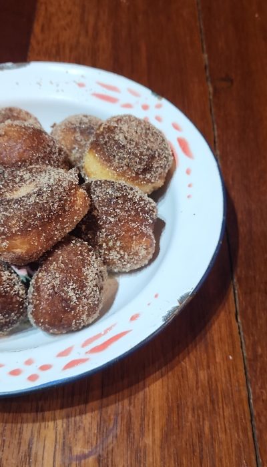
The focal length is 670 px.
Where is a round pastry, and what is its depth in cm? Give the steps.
Position in the image: (67, 288)
Endpoints: (49, 332), (85, 242)
Apparent size = sqrt((85 - 49)**2 + (332 - 242)**2) = 97 px
Real size ~ 6.2 cm
Distance from the camera = focal length * real size / apparent size = 670 * 6.2 / 97 = 42.8 cm
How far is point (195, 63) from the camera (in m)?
0.621
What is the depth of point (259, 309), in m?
0.477
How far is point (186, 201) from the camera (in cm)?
47.4
